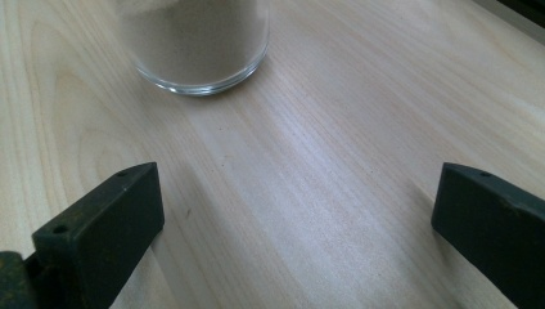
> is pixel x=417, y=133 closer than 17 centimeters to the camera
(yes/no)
yes
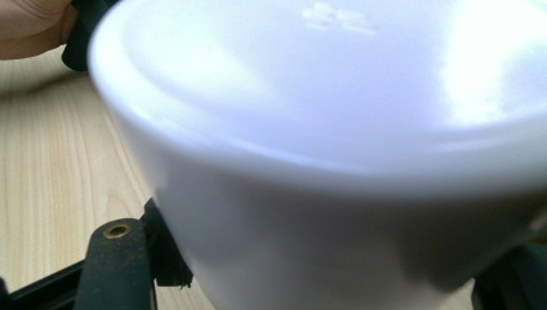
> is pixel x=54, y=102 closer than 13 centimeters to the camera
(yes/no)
no
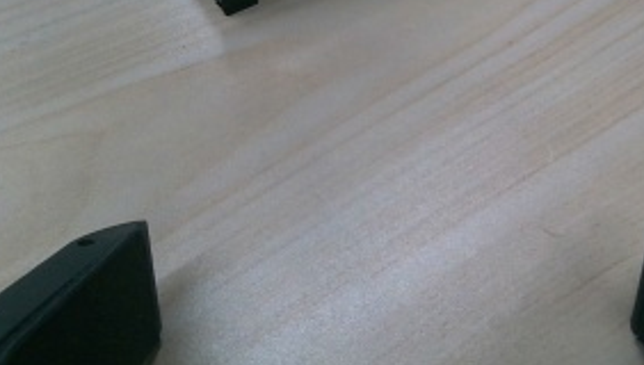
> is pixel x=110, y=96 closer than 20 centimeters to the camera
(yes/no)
yes
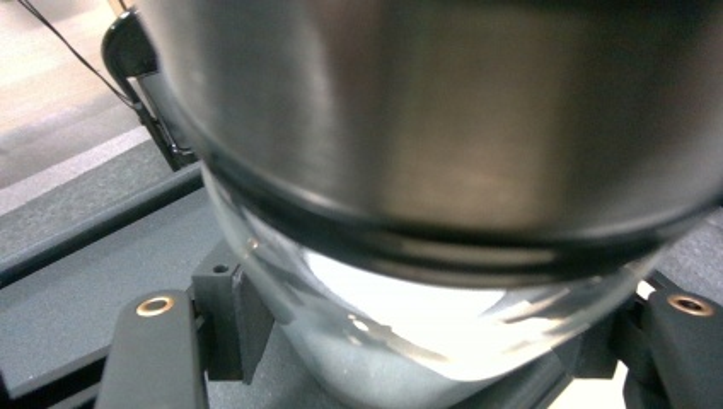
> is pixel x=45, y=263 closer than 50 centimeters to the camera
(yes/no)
yes
